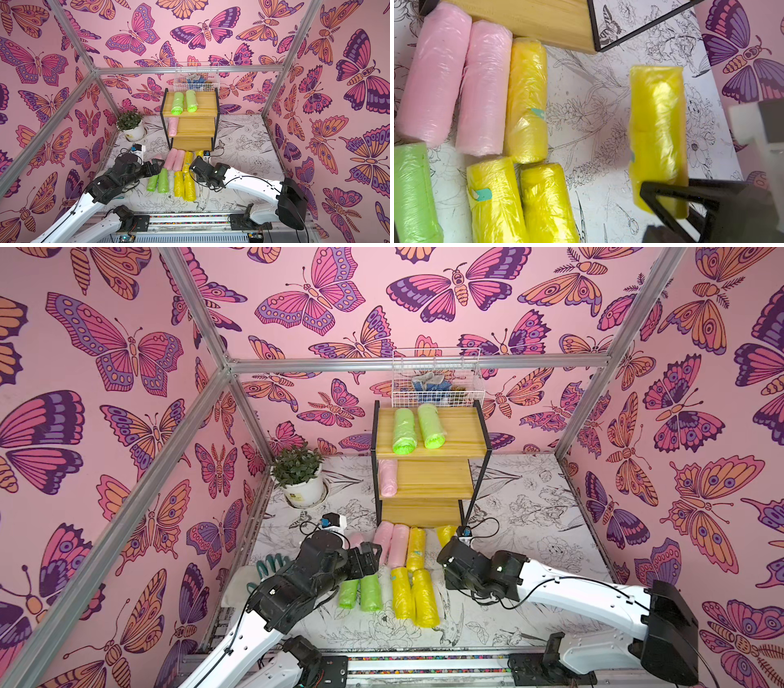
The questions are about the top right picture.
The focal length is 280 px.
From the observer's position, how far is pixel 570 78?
0.43 m

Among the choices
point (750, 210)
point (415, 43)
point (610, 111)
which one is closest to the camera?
point (750, 210)

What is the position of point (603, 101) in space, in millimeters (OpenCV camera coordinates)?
(19, -32, 471)

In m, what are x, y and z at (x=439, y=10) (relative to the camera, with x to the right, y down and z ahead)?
(-0.156, -0.110, 0.255)

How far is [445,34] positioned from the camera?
0.25 m

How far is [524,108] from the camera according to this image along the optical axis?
308mm

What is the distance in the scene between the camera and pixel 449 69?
253 millimetres

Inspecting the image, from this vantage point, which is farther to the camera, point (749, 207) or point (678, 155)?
point (678, 155)

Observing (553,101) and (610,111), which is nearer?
(553,101)

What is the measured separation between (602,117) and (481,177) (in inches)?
9.45

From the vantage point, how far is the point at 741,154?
2.578ft

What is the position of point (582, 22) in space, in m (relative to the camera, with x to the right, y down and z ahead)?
(-0.013, -0.156, 0.459)

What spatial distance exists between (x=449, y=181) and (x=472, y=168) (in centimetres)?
3.5

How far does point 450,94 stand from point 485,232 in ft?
0.43

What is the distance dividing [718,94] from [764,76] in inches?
4.07

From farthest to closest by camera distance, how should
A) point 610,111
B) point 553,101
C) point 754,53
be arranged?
1. point 754,53
2. point 610,111
3. point 553,101

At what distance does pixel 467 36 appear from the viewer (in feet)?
0.90

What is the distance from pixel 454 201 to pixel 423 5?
19.7 cm

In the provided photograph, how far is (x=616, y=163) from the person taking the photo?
46.3 centimetres

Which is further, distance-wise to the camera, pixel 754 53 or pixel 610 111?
pixel 754 53

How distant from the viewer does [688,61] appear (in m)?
0.70

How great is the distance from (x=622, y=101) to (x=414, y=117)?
351mm

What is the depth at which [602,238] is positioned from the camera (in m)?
0.41
